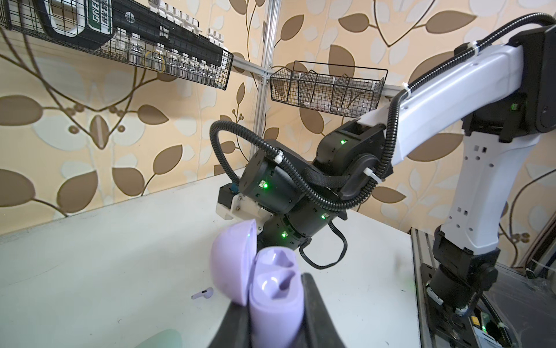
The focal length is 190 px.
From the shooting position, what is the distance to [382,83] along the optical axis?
0.631 m

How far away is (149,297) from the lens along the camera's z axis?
313 millimetres

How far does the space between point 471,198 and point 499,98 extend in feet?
0.507

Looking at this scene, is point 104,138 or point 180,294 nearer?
point 180,294

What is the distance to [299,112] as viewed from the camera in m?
0.853

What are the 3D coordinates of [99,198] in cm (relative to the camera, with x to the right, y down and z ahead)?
(-46.6, 6.0, 50.5)

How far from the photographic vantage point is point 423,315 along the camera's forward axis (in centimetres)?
37.5

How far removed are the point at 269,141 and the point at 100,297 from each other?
0.350 m

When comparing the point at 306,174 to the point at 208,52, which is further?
the point at 208,52

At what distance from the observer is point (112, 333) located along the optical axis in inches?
10.32

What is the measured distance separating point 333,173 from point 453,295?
38.2cm

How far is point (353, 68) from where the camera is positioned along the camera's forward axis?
0.703 m

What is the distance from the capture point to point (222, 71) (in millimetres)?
510

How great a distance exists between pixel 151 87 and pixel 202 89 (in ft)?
0.545

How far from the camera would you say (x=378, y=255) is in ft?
1.704

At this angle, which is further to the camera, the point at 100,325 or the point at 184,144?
the point at 184,144

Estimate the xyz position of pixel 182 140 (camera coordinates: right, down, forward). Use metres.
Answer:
(-0.322, -0.105, 0.656)

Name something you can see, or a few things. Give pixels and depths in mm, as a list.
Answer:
- lilac charging case (277, 289): 72 mm
